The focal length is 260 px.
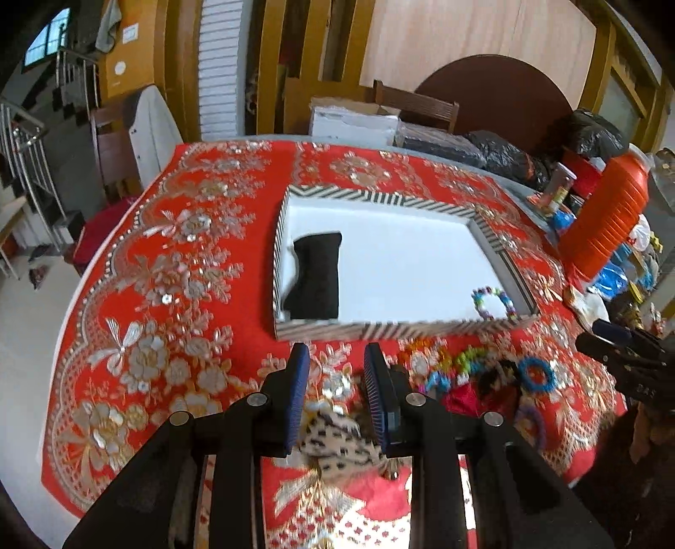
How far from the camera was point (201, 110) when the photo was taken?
85.4 centimetres

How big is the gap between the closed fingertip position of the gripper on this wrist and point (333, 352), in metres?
0.115

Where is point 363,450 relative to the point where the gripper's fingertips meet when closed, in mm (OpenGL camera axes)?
(19, -89, -33)

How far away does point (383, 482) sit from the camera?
165 mm

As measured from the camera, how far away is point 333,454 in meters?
0.162

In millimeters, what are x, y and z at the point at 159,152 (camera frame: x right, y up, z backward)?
(-723, 532, -766)

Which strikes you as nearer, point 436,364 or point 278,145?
point 436,364

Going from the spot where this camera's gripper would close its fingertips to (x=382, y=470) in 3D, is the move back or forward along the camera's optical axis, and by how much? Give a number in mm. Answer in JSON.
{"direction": "forward", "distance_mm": 32}

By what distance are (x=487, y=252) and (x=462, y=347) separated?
0.202 metres

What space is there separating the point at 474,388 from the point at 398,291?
142mm

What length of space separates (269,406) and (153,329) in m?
0.225

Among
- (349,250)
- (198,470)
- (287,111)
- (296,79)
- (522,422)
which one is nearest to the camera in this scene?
(198,470)

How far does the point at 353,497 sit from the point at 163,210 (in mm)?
458

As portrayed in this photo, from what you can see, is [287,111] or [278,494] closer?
[278,494]

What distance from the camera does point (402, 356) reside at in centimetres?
24.8

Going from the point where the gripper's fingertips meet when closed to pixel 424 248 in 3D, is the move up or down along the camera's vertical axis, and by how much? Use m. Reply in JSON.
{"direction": "up", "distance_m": 0.086}

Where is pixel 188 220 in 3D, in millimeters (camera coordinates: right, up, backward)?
(-224, 95, -336)

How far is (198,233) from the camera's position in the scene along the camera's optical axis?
0.321m

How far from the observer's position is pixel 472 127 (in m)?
1.010

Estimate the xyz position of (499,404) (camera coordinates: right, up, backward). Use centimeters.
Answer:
(17.1, -12.7, -21.5)

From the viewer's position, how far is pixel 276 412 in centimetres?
7.4

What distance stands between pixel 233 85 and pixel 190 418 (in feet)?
3.990

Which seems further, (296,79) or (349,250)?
(296,79)

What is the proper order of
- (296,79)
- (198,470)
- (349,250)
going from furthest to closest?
(296,79), (349,250), (198,470)

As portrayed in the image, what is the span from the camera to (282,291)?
26.9cm

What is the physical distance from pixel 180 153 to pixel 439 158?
714 millimetres

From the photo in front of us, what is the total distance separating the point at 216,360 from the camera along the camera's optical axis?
21.5cm
